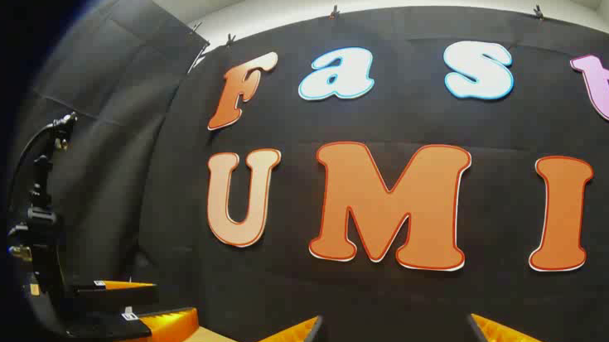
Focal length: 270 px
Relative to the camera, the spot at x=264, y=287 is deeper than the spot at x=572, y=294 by 12.5 inches.
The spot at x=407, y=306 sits 15.1 inches from the camera.
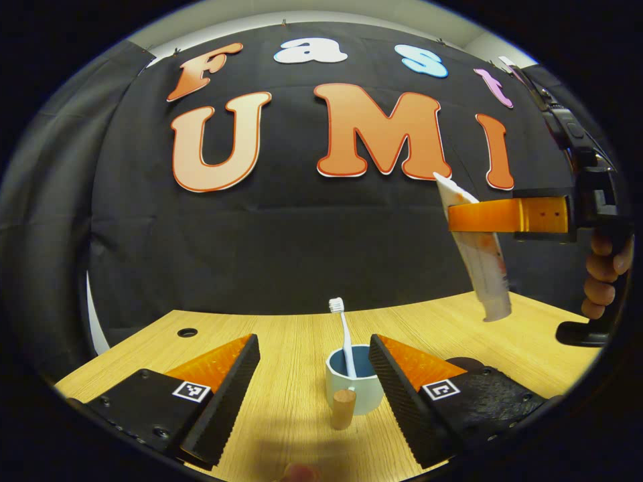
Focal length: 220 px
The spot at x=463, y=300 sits 21.6 inches from the camera.
